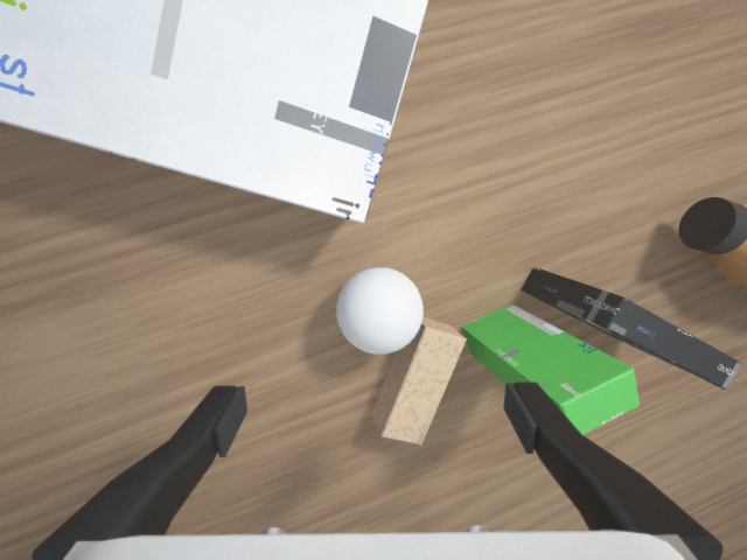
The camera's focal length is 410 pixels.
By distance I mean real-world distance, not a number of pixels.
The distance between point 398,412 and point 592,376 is 4 in.
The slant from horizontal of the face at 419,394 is 0°.
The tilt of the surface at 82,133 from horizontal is 0°.
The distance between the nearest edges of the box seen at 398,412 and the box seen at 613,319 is 2 in.
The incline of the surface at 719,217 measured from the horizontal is 90°.
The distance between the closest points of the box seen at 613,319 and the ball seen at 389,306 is 3 in.
